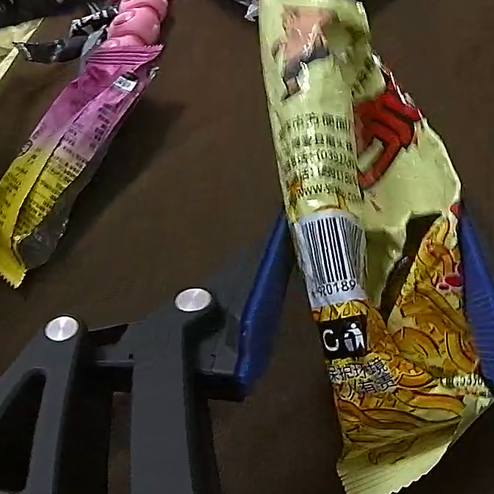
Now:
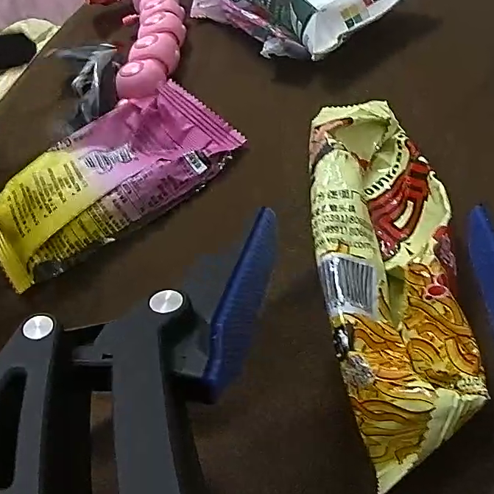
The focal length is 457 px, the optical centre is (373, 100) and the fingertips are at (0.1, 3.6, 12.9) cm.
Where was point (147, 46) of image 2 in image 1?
[125, 22]
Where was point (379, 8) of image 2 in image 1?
out of view
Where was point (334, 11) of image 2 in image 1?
out of view
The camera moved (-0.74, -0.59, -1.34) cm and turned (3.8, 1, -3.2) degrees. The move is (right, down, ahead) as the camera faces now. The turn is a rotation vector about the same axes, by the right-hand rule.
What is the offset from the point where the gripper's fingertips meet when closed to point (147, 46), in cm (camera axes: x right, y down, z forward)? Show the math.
Match in image 1: (125, 22)
Lens distortion: too large to triangulate
Depth by eye ≈ 24.3 cm
Right of the camera ≈ -13.2 cm
Down from the camera ≈ -3.1 cm
From the fingertips = (right, down, depth) - fingertips = (-13.2, -3.1, 24.3) - (0.1, 3.6, 12.9) = (-13.3, -6.7, 11.4) cm
Between the fingers? no
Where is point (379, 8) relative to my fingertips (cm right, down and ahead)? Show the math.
Match in image 1: out of view, so can't triangulate
Depth by eye ≈ 24.7 cm
Right of the camera = (x - centre x) × depth / focal length = (379 - 373) × 24.7 / 457 = 0.3 cm
Down from the camera = (y - centre y) × depth / focal length = (8 - 100) × 24.7 / 457 = -5.0 cm
From the fingertips = (right, down, depth) - fingertips = (0.3, -5.0, 24.7) - (0.1, 3.6, 12.9) = (0.2, -8.6, 11.8) cm
Between the fingers? no
